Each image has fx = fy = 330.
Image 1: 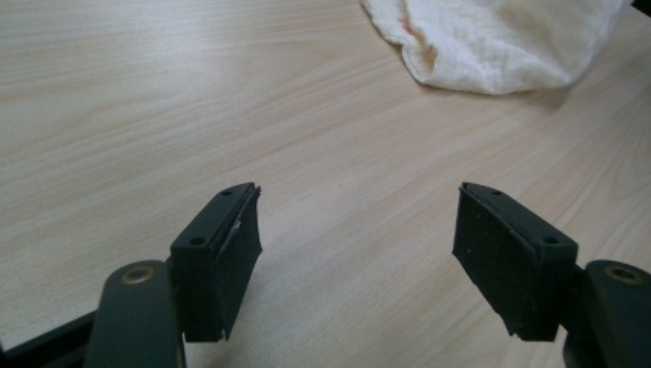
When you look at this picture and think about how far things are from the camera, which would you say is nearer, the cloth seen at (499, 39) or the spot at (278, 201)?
The spot at (278, 201)
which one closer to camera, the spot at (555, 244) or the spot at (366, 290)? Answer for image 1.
The spot at (555, 244)
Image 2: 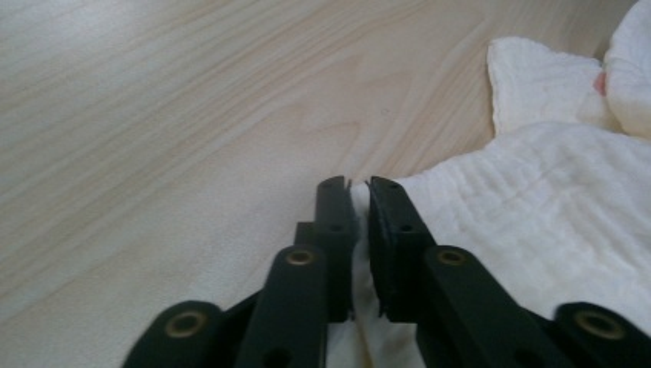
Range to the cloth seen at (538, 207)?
11.2 cm
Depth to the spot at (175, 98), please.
12.3 cm
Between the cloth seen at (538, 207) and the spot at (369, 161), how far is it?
6.0 cm
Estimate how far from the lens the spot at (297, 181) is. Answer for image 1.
15.2 cm
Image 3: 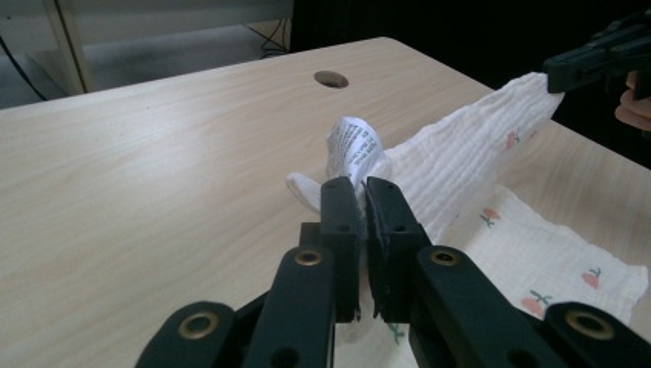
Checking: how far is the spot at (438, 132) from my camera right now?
19.8 cm
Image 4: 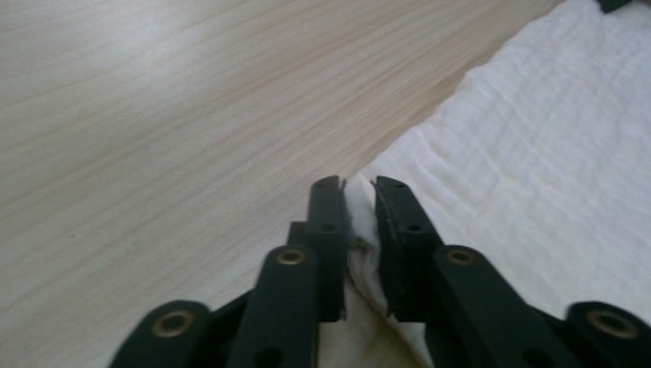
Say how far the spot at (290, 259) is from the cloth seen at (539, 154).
10.6 cm
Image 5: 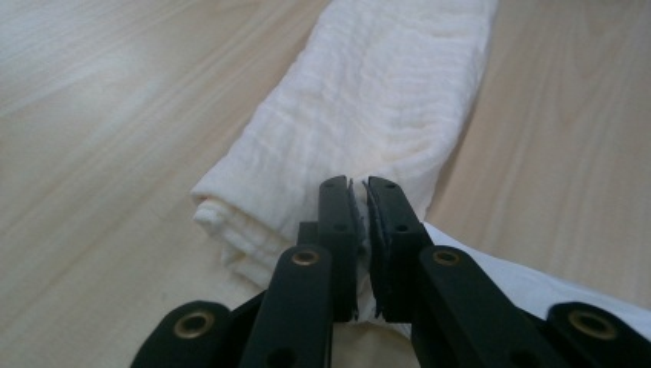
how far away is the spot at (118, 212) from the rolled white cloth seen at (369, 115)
9.8 cm
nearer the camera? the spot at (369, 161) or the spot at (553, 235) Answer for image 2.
The spot at (553, 235)
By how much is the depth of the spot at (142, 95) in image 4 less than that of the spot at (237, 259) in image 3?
10.4 cm
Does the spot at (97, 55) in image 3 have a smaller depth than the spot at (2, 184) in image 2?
No
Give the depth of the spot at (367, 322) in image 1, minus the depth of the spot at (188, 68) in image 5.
-2.8 cm
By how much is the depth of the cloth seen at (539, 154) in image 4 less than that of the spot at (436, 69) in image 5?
3.3 cm
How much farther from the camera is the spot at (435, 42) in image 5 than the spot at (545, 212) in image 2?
5.9 cm
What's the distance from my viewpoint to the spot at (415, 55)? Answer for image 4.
16.8 cm
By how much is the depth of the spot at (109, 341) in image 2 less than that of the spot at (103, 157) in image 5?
3.9 cm
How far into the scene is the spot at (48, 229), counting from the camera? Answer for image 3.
22.0 cm
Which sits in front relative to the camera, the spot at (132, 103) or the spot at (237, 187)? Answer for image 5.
The spot at (237, 187)
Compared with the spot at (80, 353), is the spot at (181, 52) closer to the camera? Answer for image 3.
No
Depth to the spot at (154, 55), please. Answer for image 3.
162.6 cm
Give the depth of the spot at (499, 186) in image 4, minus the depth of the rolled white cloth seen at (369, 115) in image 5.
-2.5 cm
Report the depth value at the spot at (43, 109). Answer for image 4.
11.8 cm
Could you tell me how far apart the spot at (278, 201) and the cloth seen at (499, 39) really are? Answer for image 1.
23.2 cm
